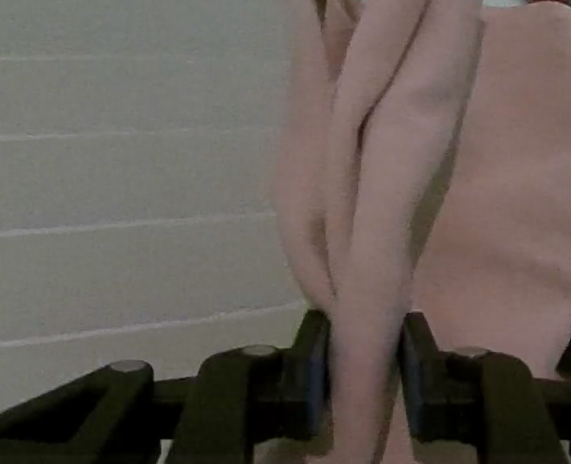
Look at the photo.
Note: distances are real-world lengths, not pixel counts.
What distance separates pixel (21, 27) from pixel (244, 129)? 12.8cm
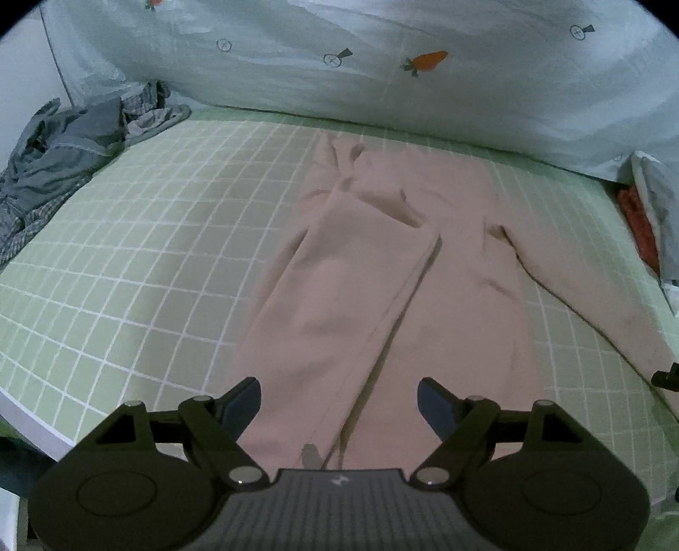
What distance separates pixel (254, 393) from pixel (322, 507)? 8.0cm
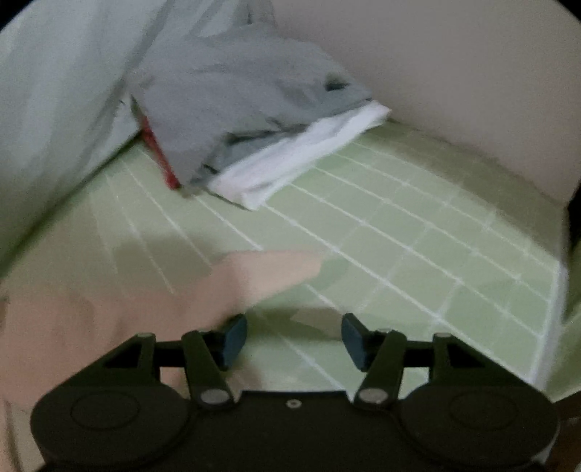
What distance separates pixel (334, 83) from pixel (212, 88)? 12.2cm
